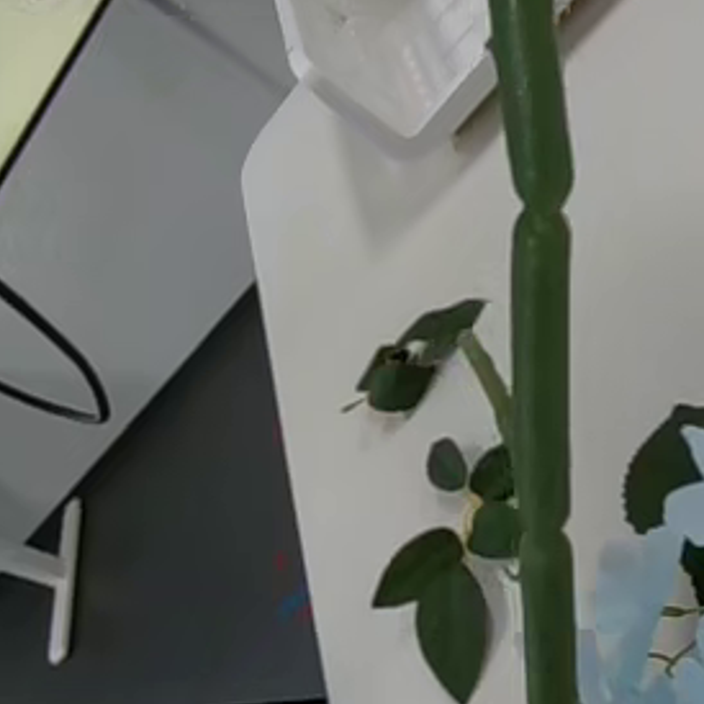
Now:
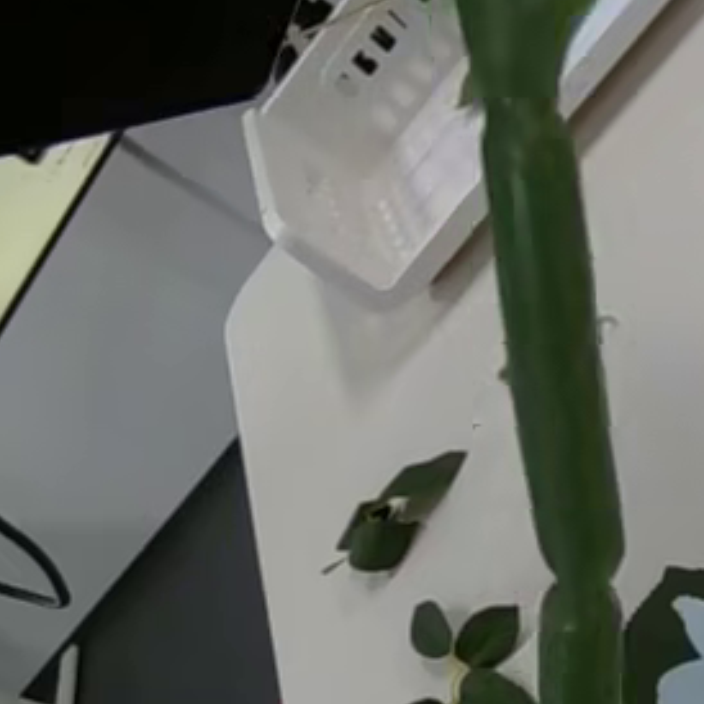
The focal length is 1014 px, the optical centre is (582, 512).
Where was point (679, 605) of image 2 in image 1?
[686, 432]
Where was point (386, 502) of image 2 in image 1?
[405, 346]
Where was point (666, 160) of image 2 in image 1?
[696, 15]
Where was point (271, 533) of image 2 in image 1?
[289, 375]
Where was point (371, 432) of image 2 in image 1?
[390, 279]
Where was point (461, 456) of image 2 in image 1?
[479, 304]
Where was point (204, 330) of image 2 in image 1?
[211, 183]
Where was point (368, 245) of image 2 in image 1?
[392, 91]
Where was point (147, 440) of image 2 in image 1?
[152, 295]
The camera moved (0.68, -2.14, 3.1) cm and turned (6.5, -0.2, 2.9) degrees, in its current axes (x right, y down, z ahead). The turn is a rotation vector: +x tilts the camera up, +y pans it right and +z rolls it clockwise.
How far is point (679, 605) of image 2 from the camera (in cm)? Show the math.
In image 1: (686, 432)
Lens distortion: small
Corrected for the turn = (686, 432) rotated by (-6.5, 0.2, -2.9) degrees = (688, 542)
Shift in y = 542 - 605 = -63 px
Pixels from centre = 542 - 512 = 30 px
Depth = (focal length · move down - pixels from centre · move ahead) / shift = (1014 · (-2.14) - 30 · 3.1) / (-63) = (-2169.96 - 93) / (-63) = -2262.96 / (-63) = 35.9 cm
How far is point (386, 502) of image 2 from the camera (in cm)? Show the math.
In image 1: (405, 346)
Lens distortion: small
Corrected for the turn = (405, 346) rotated by (-6.5, 0.2, -2.9) degrees = (405, 471)
Shift in y = 471 - 502 = -31 px
Pixels from centre = 471 - 512 = -41 px
Depth = (focal length · move down - pixels from centre · move ahead) / shift = (1014 · (-2.14) - (-41) · 3.1) / (-31) = (-2169.96 - (-127.1)) / (-31) = -2042.86 / (-31) = 65.9 cm
